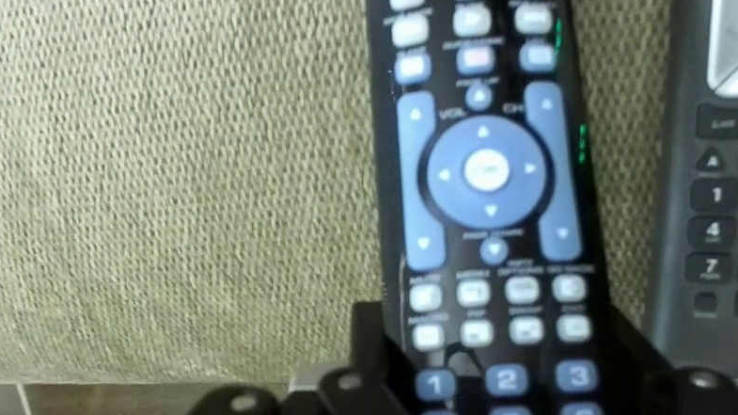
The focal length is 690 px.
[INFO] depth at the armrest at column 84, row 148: 24 centimeters.
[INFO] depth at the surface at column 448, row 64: 16 centimeters.
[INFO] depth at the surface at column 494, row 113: 16 centimeters.
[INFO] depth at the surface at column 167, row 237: 25 centimeters.
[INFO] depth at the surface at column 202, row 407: 11 centimeters.
